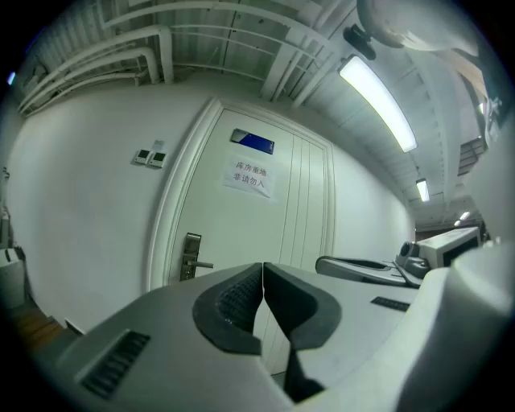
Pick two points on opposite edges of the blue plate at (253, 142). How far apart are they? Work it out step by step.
Actual span ≈ 28.6 cm
Edge pixels: (231, 134), (273, 148)
Span in pixels = sqrt((273 - 231)^2 + (148 - 134)^2) = 44 px
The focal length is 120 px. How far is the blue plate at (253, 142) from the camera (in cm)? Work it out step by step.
Depth = focal length * actual span / span in pixels = 120 * 28.6 / 44 = 78.0 cm
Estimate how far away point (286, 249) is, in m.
0.678
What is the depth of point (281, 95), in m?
0.925
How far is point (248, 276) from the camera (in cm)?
8.1
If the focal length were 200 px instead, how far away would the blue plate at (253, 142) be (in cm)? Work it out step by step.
Depth = focal length * actual span / span in pixels = 200 * 28.6 / 44 = 130.0 cm
